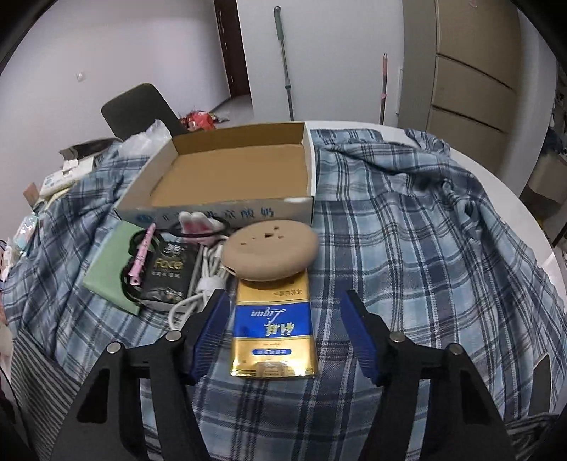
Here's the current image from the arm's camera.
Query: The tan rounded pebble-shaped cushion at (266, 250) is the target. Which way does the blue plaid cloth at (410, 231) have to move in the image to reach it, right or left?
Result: left
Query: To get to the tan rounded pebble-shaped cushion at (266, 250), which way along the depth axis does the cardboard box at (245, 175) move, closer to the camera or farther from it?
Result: closer
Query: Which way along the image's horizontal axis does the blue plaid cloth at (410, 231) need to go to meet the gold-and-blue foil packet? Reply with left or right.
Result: left
